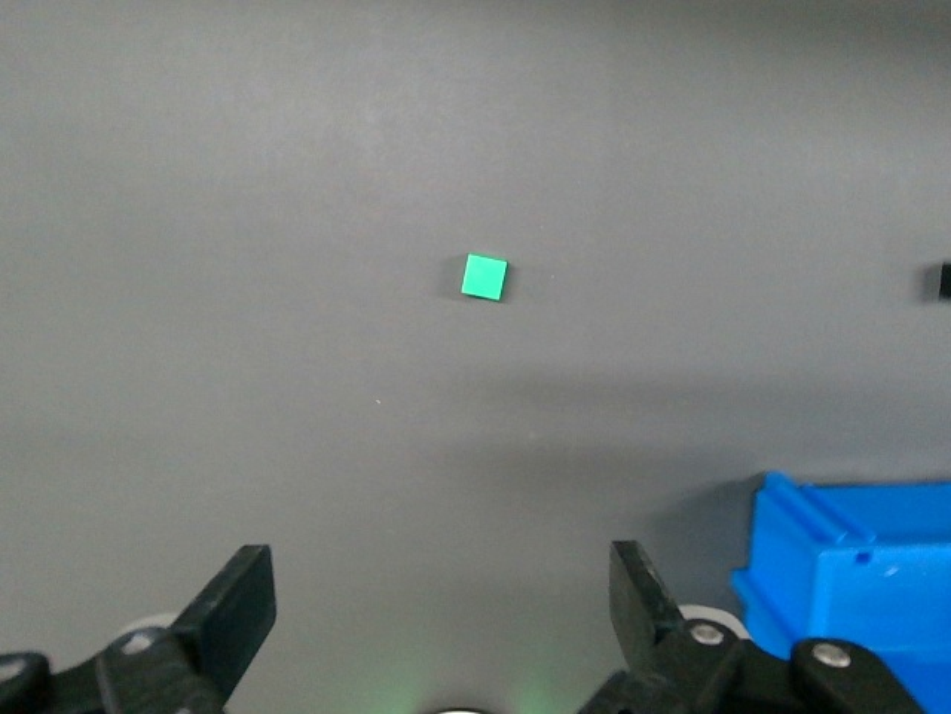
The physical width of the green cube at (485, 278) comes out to 37mm.
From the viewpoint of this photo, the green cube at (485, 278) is 521mm away.
